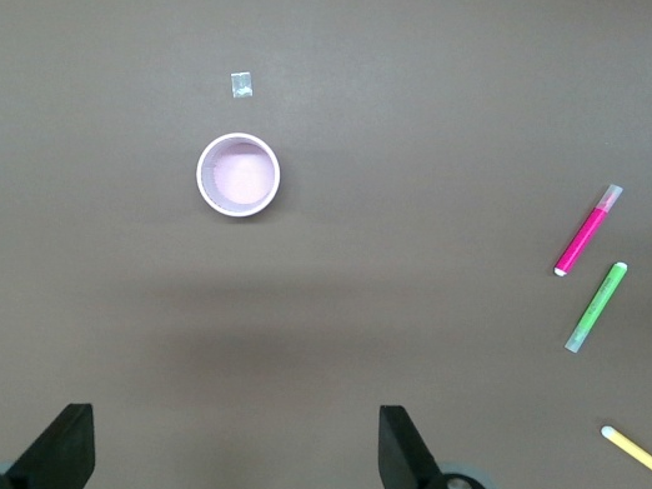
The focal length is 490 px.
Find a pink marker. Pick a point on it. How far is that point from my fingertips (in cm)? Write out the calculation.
Where the fingertips would meet: at (238, 416), depth ≈ 16.4 cm
Pink marker: at (598, 214), depth ≈ 60.8 cm
Ahead = object depth - fingertip depth = 60.8 - 16.4 = 44.4 cm
Right of the fingertips ≈ 42.9 cm
Down from the fingertips ≈ -8.6 cm
Total distance = sqrt(ahead^2 + right^2 + down^2) = sqrt(44.4^2 + 42.9^2 + (-8.6)^2) = 62.3 cm
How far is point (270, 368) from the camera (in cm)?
66.0
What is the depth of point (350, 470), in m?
0.678
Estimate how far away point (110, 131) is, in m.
0.622
